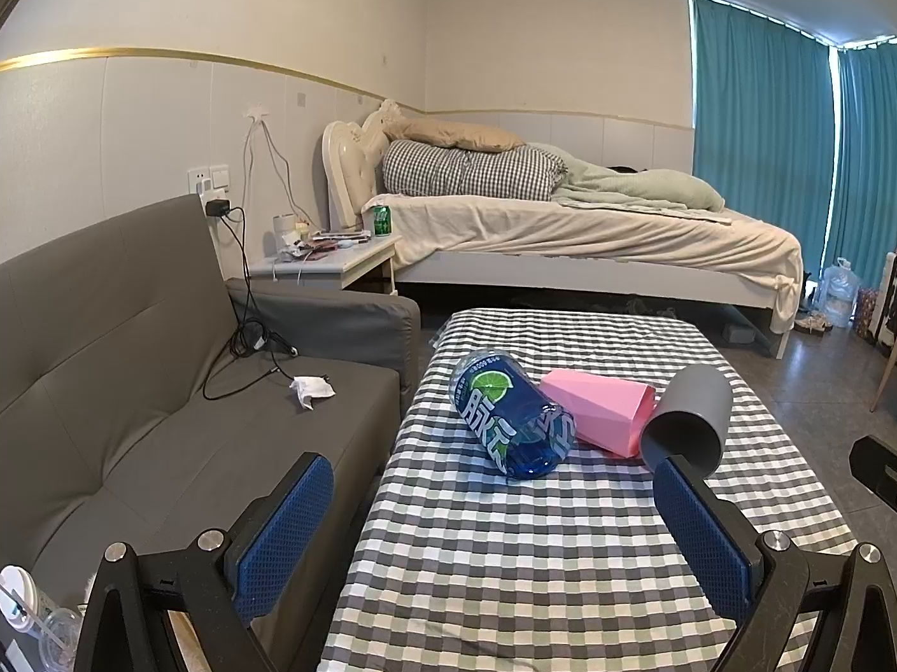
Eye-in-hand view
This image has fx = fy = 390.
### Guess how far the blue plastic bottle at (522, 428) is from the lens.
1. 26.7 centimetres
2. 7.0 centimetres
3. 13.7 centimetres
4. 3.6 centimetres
1. 26.7 centimetres

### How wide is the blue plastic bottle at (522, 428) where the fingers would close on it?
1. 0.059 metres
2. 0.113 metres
1. 0.059 metres

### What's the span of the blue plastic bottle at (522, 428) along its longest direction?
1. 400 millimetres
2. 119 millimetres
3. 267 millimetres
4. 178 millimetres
2. 119 millimetres

